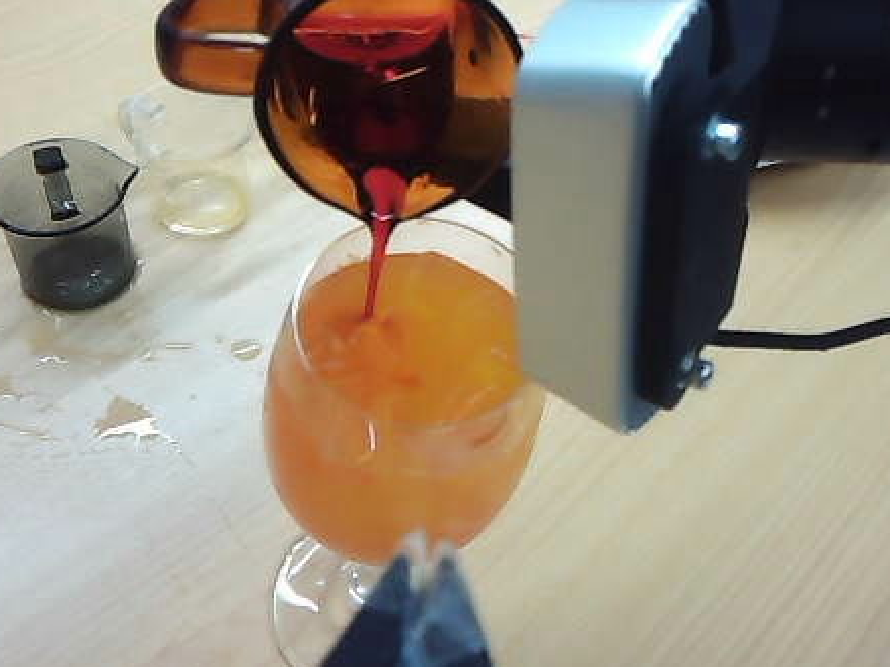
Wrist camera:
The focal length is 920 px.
the goblet at (394, 398) left/right from fingers: Left 1.9 cm
the goblet at (394, 398) distance from lens: 22.1 cm
